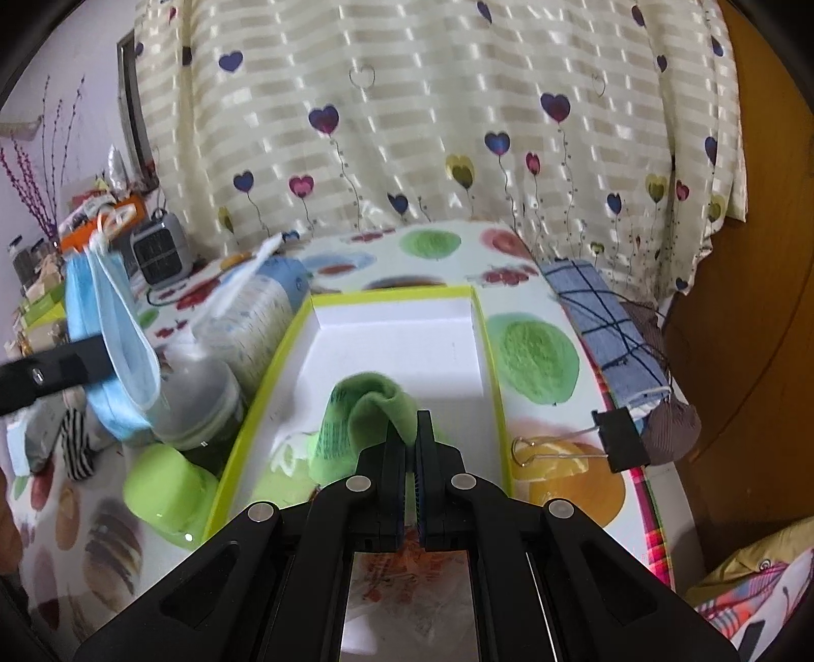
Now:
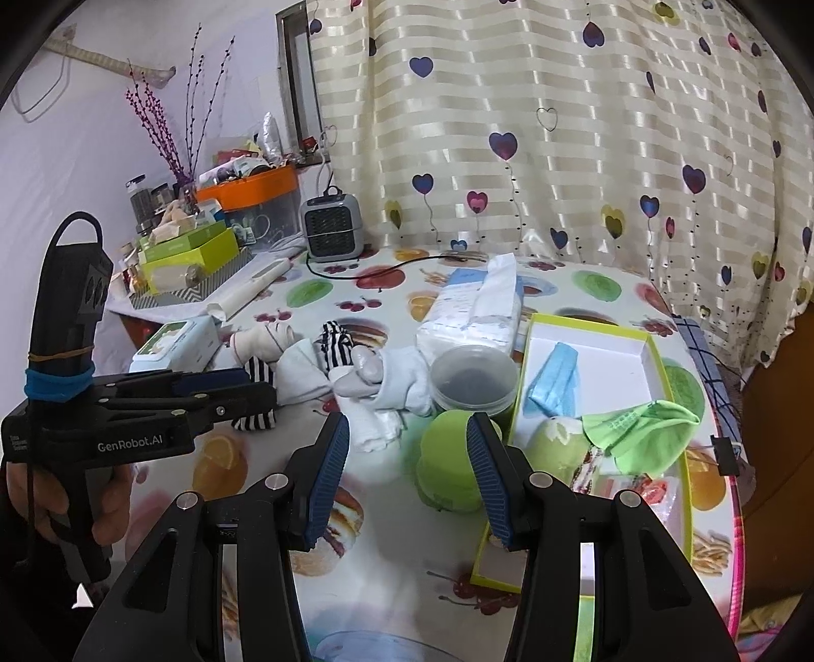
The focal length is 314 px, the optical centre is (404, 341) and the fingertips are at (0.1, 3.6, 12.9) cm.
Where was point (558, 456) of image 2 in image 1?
[284, 493]
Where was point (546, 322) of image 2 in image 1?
[332, 303]
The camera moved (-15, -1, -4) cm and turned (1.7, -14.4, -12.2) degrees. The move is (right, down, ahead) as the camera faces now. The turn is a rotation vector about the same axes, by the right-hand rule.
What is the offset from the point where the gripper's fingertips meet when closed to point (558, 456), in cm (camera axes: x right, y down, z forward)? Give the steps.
In image 1: (284, 493)
Lens distortion: too large to triangulate
Depth by eye ~ 18.9 cm
Right of the camera ~ 10.7 cm
Down from the camera ~ 8.0 cm
From the fingertips = (right, down, depth) - fingertips = (10.7, 8.0, 18.9) - (0.1, 3.6, 12.9) = (10.6, 4.4, 6.0) cm
Would the fingertips close on that exact spot? no
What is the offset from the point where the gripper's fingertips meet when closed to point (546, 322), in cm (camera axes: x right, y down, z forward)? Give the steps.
In image 1: (332, 303)
Lens distortion: too large to triangulate
Depth by eye ~ 33.0 cm
Right of the camera ~ 16.1 cm
Down from the camera ~ -2.2 cm
From the fingertips = (right, down, depth) - fingertips = (16.1, -2.2, 33.0) - (0.1, 3.6, 12.9) = (16.0, -5.8, 20.1) cm
Would the fingertips close on that exact spot? no
